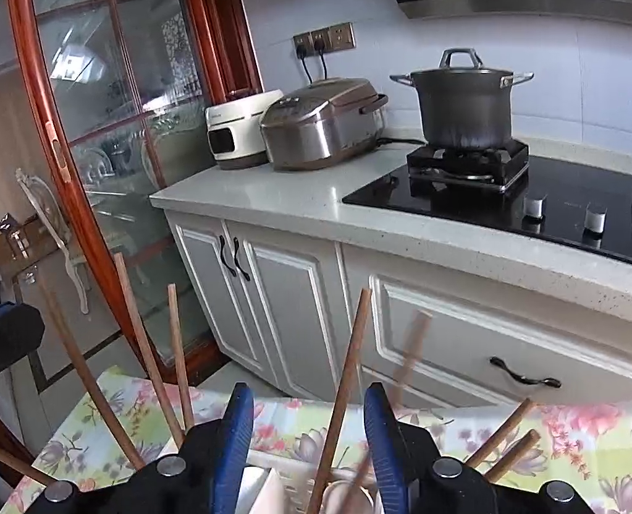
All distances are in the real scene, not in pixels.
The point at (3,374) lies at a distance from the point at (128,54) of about 191 cm.
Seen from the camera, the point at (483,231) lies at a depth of 52 cm.
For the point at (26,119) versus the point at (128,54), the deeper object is the point at (26,119).
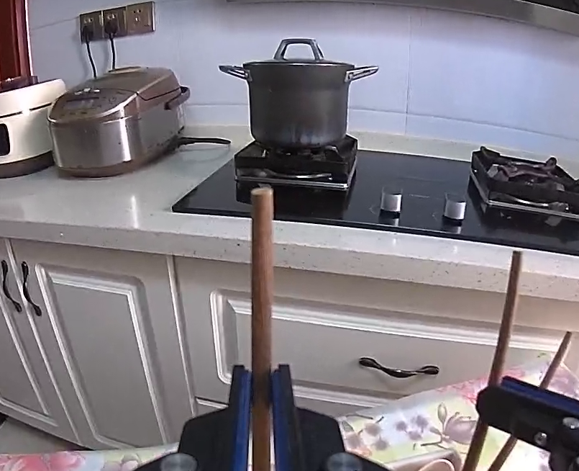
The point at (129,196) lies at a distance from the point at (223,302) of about 27 cm.
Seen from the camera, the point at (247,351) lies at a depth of 74 cm.
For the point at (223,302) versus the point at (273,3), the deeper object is the point at (273,3).
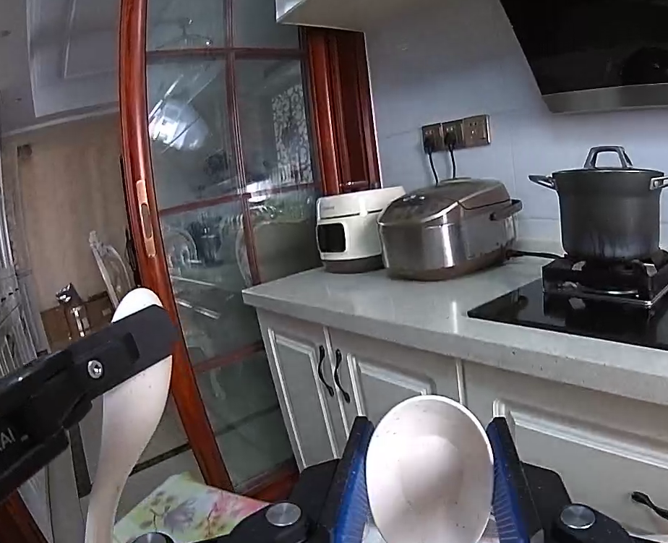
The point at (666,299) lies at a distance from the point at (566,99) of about 53 cm.
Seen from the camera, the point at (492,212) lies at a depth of 99 cm.
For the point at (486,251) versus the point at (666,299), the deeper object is the point at (486,251).
